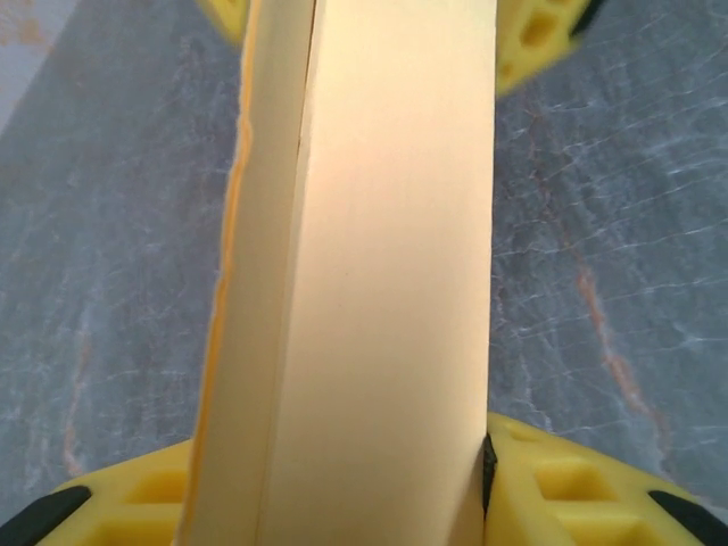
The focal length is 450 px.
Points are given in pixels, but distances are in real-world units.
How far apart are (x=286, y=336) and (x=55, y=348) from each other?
273mm

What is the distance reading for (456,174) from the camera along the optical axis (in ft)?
0.257

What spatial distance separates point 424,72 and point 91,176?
13.13 inches

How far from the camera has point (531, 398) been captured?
16.1 centimetres

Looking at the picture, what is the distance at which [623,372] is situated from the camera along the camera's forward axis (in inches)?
6.01

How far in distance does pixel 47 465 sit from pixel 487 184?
272mm

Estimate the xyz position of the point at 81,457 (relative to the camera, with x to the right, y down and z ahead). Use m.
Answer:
(-0.143, 0.095, 0.229)

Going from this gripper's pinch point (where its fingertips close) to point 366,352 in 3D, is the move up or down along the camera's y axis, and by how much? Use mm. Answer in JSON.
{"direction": "up", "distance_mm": 23}

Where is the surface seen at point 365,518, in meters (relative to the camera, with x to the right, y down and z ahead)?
(0.001, 0.034, 0.062)

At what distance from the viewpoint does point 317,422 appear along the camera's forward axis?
0.064 meters

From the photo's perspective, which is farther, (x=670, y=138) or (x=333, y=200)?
(x=670, y=138)

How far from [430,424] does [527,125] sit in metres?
0.181

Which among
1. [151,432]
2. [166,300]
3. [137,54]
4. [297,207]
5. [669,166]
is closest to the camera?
[297,207]

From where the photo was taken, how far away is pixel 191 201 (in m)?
0.278

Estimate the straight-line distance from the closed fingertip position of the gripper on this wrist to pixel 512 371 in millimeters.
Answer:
93

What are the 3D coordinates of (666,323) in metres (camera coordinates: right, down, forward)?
(0.107, 0.017, 0.154)

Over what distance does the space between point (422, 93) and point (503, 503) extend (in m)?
0.068

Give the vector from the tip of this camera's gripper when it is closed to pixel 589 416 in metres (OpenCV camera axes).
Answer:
(0.078, 0.014, 0.058)

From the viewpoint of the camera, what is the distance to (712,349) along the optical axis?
146 millimetres

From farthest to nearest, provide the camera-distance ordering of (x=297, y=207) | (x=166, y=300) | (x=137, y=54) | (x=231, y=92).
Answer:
(x=137, y=54), (x=231, y=92), (x=166, y=300), (x=297, y=207)

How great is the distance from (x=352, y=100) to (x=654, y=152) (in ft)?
0.522

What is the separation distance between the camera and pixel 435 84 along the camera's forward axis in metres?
0.082

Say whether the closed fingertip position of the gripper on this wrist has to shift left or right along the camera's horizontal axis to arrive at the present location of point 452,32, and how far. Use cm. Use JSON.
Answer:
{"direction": "right", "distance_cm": 1.7}

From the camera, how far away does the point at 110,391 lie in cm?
24.0

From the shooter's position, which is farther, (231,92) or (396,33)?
(231,92)

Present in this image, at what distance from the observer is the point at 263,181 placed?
2.71 inches
